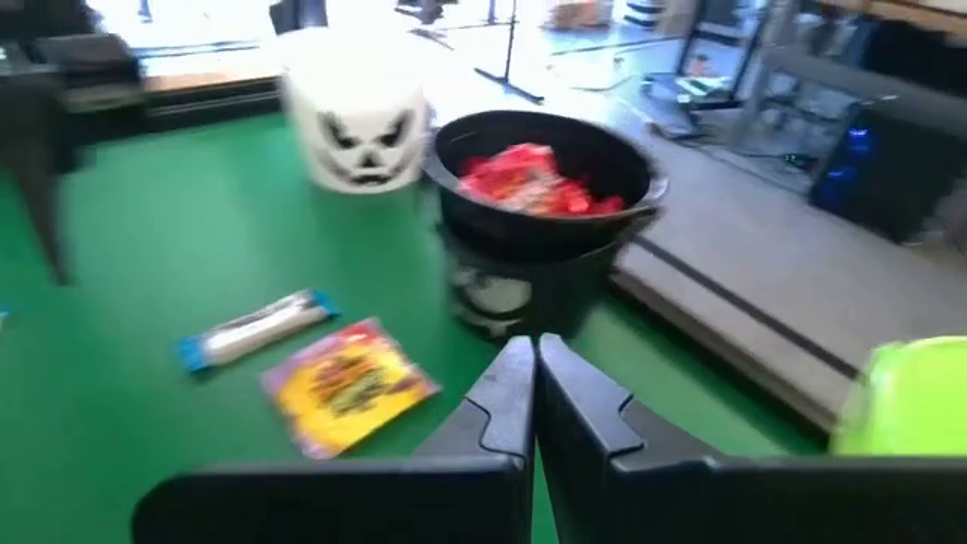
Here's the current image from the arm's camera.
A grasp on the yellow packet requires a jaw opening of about 3 inches.
